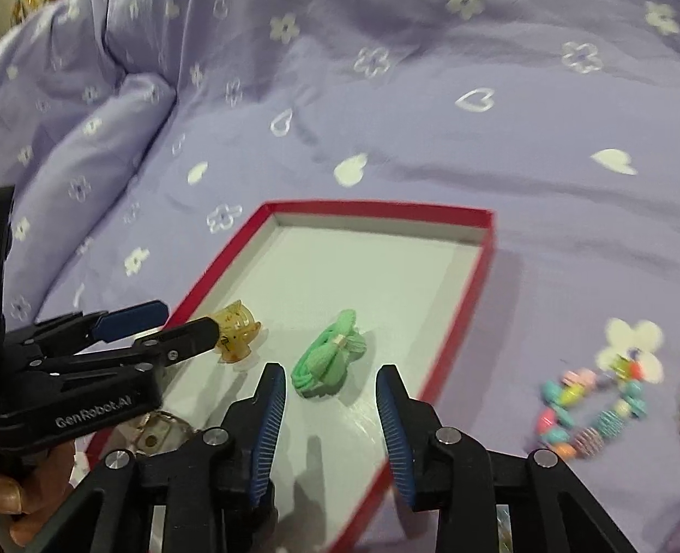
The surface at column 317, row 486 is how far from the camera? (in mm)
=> 147 millimeters, roughly.
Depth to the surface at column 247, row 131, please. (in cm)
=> I'd estimate 42.2 centimeters.
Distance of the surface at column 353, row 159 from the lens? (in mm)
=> I'd say 323 millimeters.
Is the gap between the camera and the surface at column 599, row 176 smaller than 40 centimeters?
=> yep
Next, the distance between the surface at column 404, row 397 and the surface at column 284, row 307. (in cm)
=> Straight line: 15.8 centimeters.
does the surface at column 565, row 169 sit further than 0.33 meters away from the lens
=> nope
